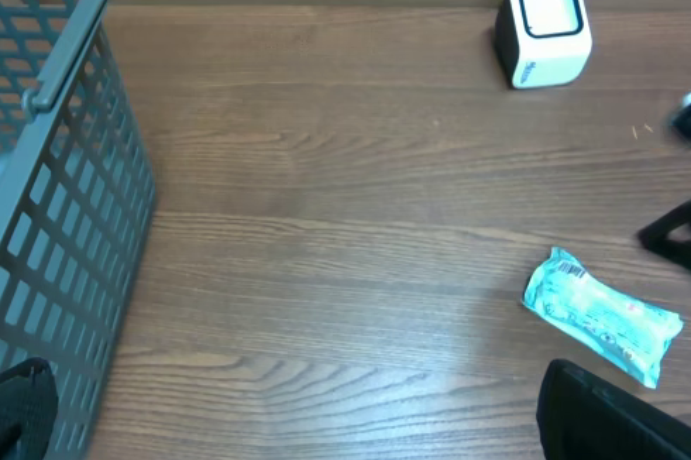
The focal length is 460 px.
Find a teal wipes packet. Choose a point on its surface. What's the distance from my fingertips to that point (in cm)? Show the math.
Where the fingertips would meet: pixel (284, 384), depth ≈ 9.5 cm
Teal wipes packet: pixel (628, 329), depth ≈ 40.3 cm
Ahead = object depth − fingertip depth = 40.3 − 9.5 = 30.8 cm
Right of the fingertips ≈ 30.3 cm
Down from the fingertips ≈ 6.1 cm
Distance = √(ahead² + right² + down²) = √(30.8² + 30.3² + 6.1²) = 43.6 cm
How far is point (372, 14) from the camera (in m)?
0.684
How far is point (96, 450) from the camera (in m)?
0.432
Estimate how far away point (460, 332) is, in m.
0.462
